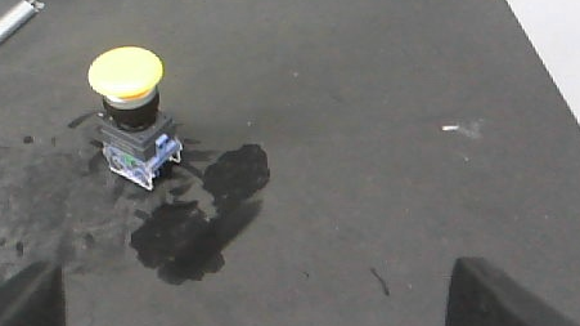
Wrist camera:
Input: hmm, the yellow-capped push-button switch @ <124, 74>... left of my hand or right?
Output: left
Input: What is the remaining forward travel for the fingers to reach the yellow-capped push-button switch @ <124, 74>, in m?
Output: 0.224
